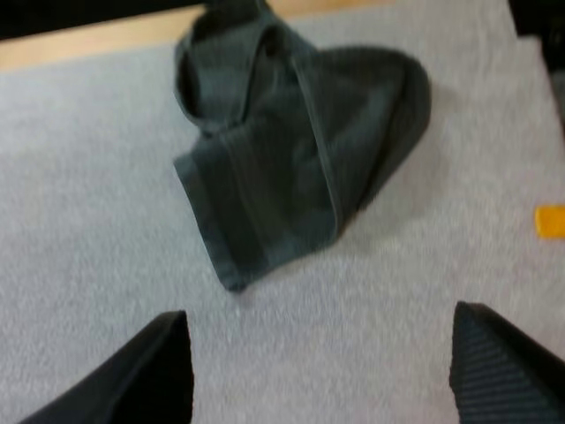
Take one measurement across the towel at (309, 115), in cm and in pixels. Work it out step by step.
Real size ≈ 26.3 cm
Opposite edges: (176, 167), (423, 71)
Apparent size = √((423 - 176)² + (167 - 71)²) = 265 px
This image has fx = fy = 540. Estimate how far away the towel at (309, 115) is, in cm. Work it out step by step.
Distance = focal length × real size / apparent size = 540 × 26.3 / 265 = 53.6 cm
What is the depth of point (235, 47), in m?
0.540
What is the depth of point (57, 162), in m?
0.606
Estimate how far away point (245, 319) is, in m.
0.460
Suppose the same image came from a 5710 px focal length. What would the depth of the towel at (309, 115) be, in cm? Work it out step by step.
Distance = focal length × real size / apparent size = 5710 × 26.3 / 265 = 566.7 cm
